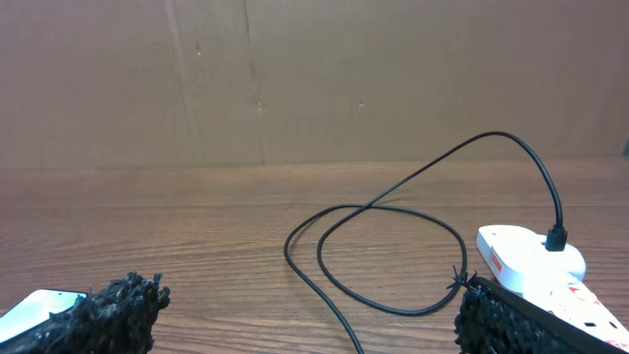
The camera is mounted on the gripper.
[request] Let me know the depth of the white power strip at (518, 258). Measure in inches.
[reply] 11.1
